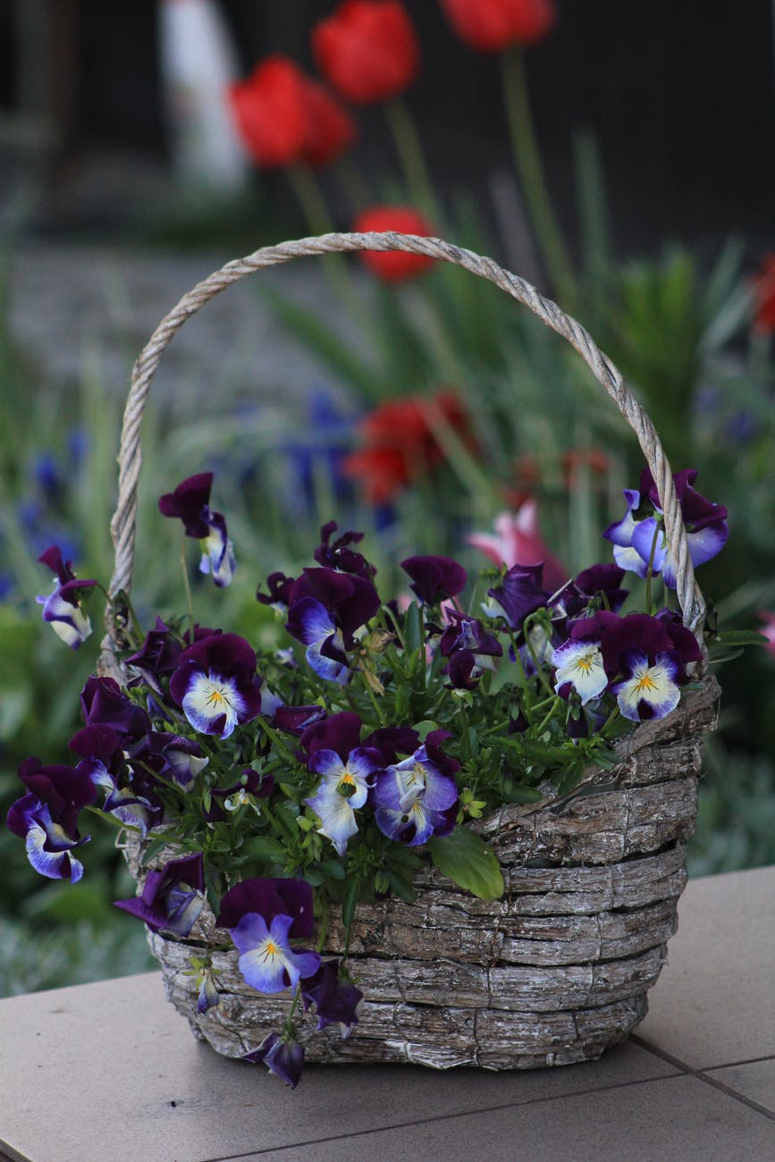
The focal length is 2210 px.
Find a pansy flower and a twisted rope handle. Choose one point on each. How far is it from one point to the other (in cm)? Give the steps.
Pansy flower: pixel (651, 534), depth ≈ 95.4 cm
Twisted rope handle: pixel (409, 247), depth ≈ 94.1 cm
Difference in the image plane ≈ 16.0 cm
Depth difference = 95.4 − 94.1 = 1.3 cm
Total distance = √(difference in the image plane² + depth difference²) = √(16.0² + 1.3²) = 16.1 cm
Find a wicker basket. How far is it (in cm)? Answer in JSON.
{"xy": [542, 849], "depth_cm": 93.0}
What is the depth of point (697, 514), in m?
0.947
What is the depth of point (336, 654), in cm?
92.3
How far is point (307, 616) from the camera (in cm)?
92.3
